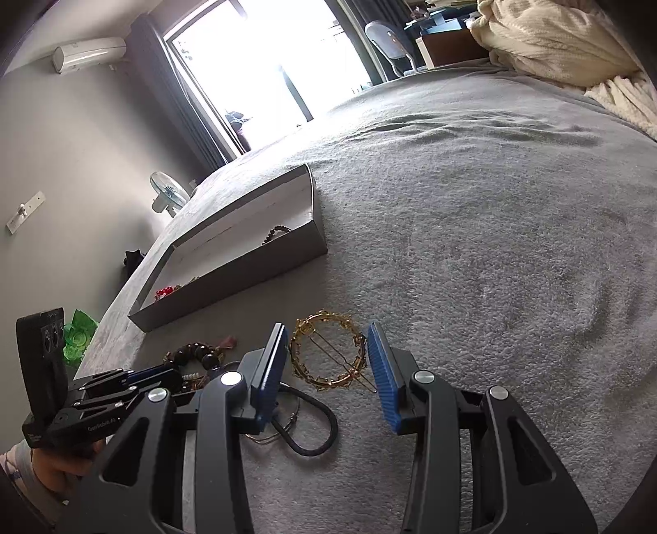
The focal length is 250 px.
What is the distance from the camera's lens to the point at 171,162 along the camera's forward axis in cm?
193.7

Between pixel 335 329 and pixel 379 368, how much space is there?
69 mm

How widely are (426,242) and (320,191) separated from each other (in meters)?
0.195

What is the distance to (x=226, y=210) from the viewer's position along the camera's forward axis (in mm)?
388

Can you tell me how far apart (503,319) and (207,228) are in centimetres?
43.0

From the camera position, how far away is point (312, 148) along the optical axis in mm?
551

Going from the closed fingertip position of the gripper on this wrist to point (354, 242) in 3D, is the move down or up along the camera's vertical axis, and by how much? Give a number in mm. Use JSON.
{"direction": "up", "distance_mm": 60}

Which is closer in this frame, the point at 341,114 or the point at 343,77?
the point at 341,114

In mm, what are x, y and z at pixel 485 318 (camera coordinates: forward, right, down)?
(117, 87, 27)

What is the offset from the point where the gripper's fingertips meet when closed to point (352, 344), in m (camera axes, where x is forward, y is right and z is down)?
(0.013, 0.015, 0.007)

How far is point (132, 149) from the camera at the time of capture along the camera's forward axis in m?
1.501

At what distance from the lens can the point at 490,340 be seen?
0.107m

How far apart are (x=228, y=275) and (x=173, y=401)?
0.587ft

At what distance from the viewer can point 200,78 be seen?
196.2cm

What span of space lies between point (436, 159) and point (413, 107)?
36.5 centimetres

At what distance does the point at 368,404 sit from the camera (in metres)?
0.115

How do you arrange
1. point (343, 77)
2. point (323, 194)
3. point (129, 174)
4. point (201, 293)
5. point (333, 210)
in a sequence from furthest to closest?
point (343, 77) → point (129, 174) → point (323, 194) → point (333, 210) → point (201, 293)

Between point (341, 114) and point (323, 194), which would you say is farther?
point (341, 114)

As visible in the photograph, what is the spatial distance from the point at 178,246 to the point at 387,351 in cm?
44.5

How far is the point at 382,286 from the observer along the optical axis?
16.8cm

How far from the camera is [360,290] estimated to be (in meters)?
0.175

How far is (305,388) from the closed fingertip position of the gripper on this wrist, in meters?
0.038

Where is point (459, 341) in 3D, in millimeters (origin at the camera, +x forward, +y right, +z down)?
(115, 71, 38)

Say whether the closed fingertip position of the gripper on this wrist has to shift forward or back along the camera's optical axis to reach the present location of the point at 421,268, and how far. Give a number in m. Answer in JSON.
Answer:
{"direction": "forward", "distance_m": 0.035}

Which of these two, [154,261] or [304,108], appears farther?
[304,108]

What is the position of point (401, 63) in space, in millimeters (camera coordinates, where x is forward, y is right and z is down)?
(1086, 458, -1233)

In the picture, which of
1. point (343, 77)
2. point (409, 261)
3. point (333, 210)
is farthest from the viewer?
point (343, 77)
